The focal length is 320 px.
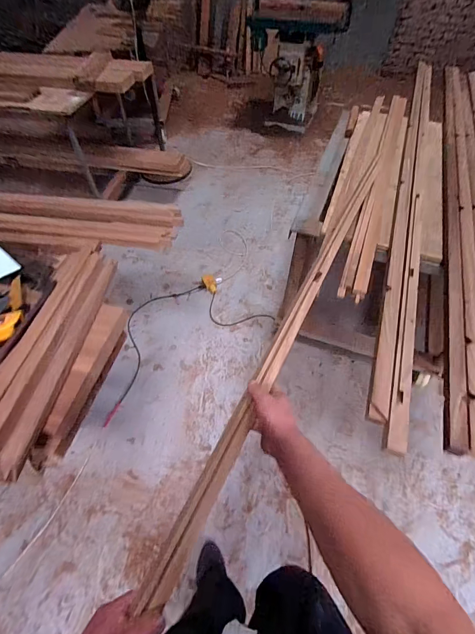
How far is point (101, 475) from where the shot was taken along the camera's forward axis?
50.51 inches

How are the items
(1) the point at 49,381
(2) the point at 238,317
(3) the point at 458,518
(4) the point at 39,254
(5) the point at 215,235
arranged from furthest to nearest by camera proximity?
(5) the point at 215,235
(2) the point at 238,317
(3) the point at 458,518
(4) the point at 39,254
(1) the point at 49,381

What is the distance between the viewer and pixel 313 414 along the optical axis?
1422mm

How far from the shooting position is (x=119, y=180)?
216.9 cm

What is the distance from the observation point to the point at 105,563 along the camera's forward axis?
3.721 feet

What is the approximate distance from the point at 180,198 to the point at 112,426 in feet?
5.339

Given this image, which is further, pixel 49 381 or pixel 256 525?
pixel 256 525

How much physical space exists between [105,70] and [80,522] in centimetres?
208.3

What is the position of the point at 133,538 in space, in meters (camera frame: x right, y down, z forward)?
(-0.381, 0.813, 1.167)

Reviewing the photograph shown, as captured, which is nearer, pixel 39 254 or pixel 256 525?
pixel 39 254

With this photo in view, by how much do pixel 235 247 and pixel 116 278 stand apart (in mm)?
747

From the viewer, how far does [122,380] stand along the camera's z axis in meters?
1.508

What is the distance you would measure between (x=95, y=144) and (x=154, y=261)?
88.2 cm

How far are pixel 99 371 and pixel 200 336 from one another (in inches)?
36.99

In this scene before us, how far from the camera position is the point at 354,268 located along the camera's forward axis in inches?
35.35

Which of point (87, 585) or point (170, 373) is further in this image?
point (170, 373)

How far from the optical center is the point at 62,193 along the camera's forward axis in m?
1.957

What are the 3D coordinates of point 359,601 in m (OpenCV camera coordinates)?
(0.115, 0.267, 0.299)

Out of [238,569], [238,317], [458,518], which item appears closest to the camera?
[238,569]

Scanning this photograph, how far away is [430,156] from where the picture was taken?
1.261 meters

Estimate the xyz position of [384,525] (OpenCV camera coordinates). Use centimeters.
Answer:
(15.0, 21.3, 32.5)

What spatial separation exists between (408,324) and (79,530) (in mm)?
1334

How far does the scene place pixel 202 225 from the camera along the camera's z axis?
2.156m
